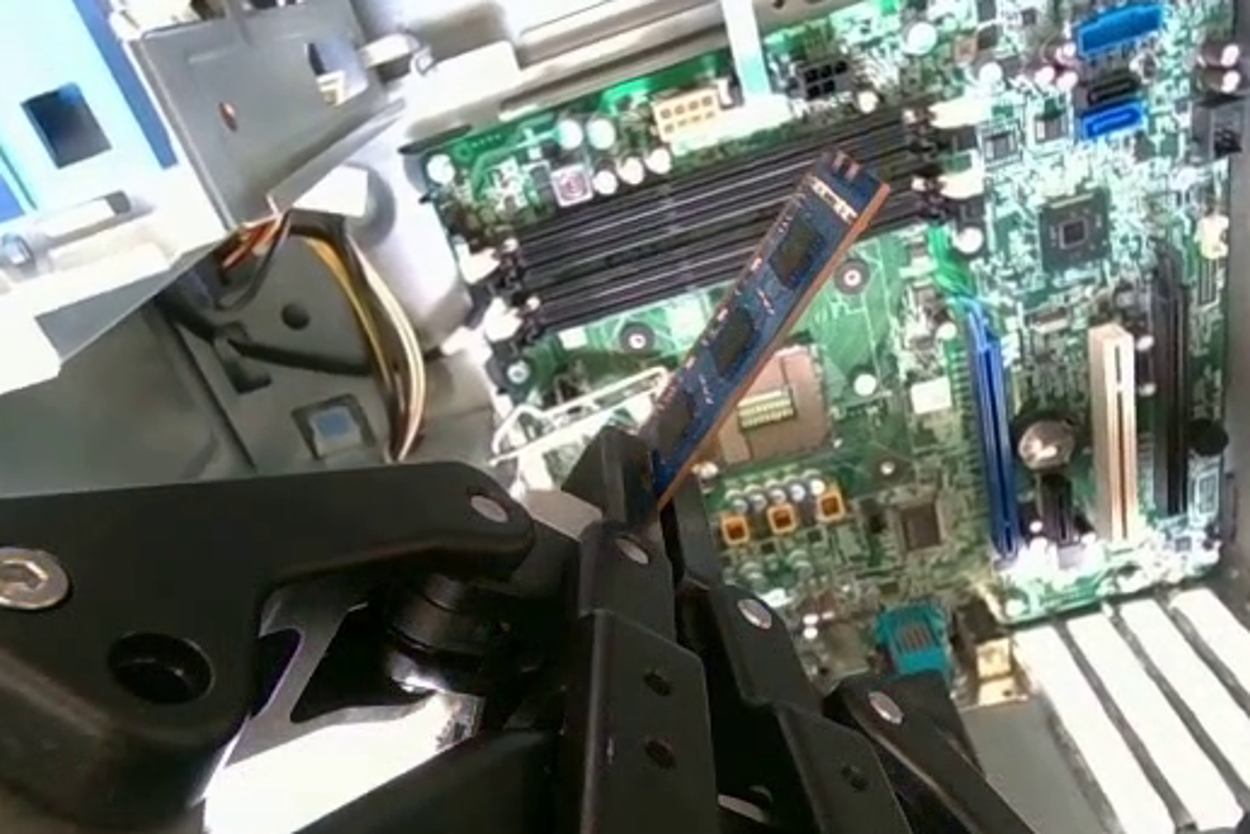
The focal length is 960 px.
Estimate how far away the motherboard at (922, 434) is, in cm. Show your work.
Real size ≈ 24.9 cm
Endpoints: (817, 16), (987, 689)
Size in pixels = √((987 - 817)² + (689 - 16)²) = 694 px
Distance = focal length · real size / size in pixels = 960 · 24.9 / 694 = 34.4 cm
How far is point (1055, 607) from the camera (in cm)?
39.0
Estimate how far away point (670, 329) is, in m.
0.331
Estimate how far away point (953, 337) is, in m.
0.330
